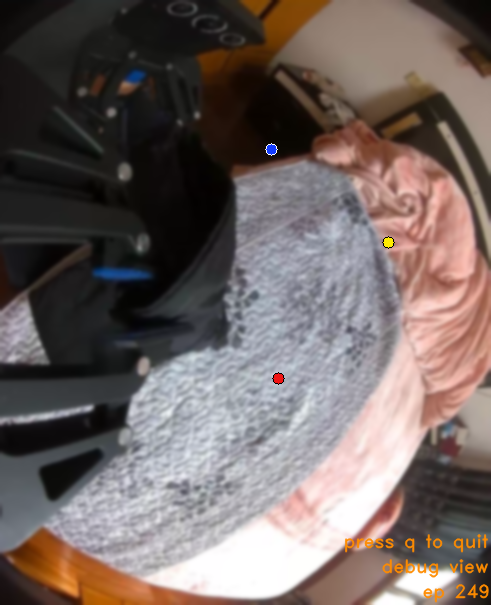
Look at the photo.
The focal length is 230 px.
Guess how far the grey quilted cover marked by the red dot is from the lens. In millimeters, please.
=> 506 millimetres
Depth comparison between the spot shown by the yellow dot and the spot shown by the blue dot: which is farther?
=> The spot shown by the blue dot
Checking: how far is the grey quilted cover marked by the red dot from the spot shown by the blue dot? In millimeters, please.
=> 1365 millimetres
